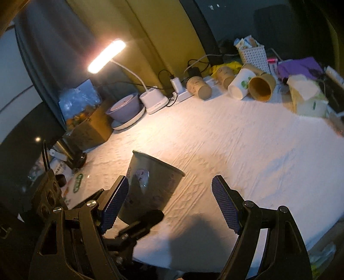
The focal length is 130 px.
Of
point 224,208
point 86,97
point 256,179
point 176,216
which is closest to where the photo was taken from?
point 224,208

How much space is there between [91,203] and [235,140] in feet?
0.835

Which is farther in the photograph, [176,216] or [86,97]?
[86,97]

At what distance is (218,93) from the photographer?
0.416 m

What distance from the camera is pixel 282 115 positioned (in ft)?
0.692

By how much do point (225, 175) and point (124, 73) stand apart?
544 mm

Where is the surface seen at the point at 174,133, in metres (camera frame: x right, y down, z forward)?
(0.012, -0.020, 0.356)

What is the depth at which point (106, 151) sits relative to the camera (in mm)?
461

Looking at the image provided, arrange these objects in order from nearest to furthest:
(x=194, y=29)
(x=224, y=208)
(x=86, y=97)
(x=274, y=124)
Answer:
(x=224, y=208) < (x=274, y=124) < (x=194, y=29) < (x=86, y=97)

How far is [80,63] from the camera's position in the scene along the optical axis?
466mm

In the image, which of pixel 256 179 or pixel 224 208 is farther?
pixel 256 179

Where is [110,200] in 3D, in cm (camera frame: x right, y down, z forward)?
(-4.1, 4.1, 7.9)

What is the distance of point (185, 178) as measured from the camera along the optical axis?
0.235m

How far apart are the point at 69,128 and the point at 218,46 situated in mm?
752

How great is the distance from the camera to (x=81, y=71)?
50.0cm

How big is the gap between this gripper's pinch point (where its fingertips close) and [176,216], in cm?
10.0

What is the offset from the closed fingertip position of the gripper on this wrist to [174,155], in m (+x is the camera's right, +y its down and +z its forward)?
(0.008, -0.004, 0.164)

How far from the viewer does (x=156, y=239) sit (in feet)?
0.547

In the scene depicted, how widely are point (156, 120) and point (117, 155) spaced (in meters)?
0.178

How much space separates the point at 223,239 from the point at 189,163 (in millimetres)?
157

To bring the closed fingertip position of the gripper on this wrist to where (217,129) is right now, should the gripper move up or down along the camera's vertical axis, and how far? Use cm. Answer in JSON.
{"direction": "up", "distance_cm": 6.4}

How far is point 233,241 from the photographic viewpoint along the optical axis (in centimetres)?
11.9

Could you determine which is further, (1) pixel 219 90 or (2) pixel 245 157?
(1) pixel 219 90

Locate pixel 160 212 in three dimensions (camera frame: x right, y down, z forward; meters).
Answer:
(-0.010, 0.076, 0.129)

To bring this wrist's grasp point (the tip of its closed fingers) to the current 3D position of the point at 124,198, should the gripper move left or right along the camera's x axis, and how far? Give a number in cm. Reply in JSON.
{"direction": "left", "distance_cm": 4.1}

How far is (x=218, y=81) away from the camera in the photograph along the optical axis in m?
0.452

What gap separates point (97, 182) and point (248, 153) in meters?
0.397
